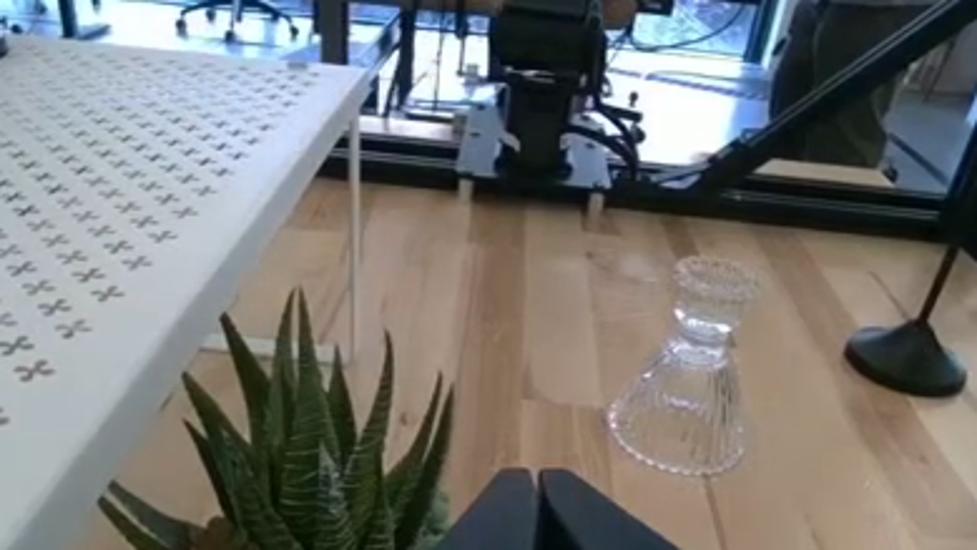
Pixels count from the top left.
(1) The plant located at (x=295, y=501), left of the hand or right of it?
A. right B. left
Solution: B
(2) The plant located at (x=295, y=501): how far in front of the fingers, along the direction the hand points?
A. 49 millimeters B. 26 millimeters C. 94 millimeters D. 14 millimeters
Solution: C
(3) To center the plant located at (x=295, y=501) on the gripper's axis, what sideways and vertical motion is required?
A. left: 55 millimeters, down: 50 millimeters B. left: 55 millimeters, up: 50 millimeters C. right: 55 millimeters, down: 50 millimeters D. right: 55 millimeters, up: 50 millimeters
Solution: A
